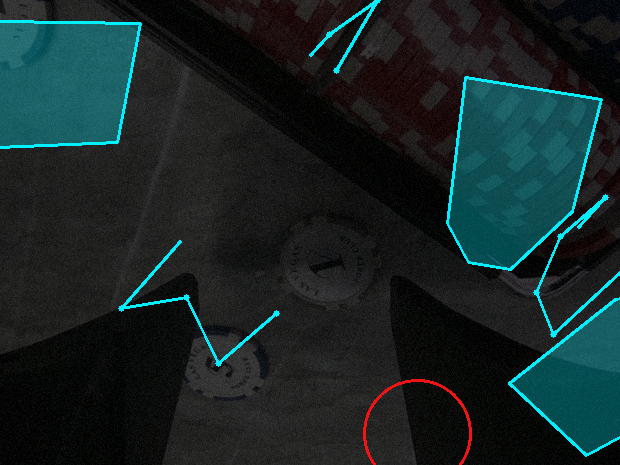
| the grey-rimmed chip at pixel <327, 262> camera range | 15.6 cm |
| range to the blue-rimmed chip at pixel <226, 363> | 18.1 cm |
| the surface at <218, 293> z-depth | 16.9 cm |
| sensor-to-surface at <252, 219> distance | 15.4 cm |
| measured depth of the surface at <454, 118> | 8.8 cm |
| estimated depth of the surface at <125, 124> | 14.3 cm |
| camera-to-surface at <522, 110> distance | 8.6 cm |
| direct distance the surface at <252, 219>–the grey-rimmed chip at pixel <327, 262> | 3.2 cm |
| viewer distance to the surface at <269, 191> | 14.9 cm |
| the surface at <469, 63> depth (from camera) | 8.3 cm |
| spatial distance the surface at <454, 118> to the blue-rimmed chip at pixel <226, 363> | 14.0 cm |
